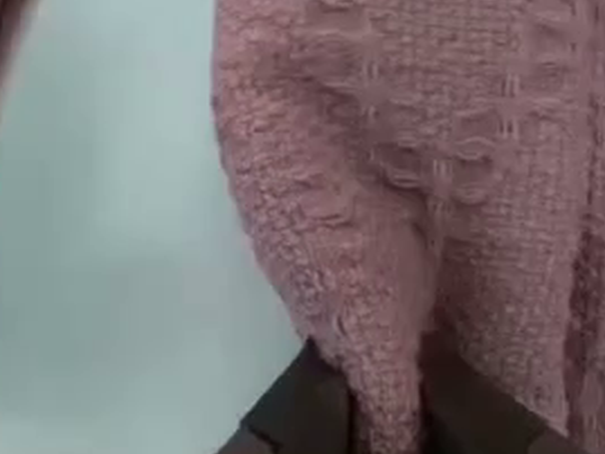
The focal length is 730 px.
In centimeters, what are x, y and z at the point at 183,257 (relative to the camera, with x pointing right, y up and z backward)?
(-2.5, -0.6, -15.3)

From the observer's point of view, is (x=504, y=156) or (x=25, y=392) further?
(x=25, y=392)

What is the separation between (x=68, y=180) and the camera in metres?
0.162

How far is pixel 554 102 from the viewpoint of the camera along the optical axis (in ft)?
0.353

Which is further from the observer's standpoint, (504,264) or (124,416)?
(124,416)

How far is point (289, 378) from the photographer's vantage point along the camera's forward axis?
0.087 metres

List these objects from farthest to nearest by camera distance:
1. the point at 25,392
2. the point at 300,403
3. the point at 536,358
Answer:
the point at 25,392, the point at 536,358, the point at 300,403

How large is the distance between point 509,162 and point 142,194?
0.083m

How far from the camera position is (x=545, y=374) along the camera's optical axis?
0.363ft

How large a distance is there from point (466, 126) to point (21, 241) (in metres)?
0.105

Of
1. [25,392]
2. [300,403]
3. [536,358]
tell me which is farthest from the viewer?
[25,392]

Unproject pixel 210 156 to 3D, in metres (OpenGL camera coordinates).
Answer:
(-0.020, 0.015, -0.157)

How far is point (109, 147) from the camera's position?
0.162 metres

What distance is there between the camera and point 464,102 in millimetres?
102

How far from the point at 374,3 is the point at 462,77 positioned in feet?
0.053

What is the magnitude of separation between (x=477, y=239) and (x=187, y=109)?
80mm

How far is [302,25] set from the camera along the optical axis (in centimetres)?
9.6

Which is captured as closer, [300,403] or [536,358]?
[300,403]

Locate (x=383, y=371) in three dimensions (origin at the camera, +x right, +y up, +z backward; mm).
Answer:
(9, -17, -85)

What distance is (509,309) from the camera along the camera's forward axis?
0.351 ft

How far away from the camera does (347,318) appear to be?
3.43 inches

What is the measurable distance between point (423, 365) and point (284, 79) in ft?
0.134
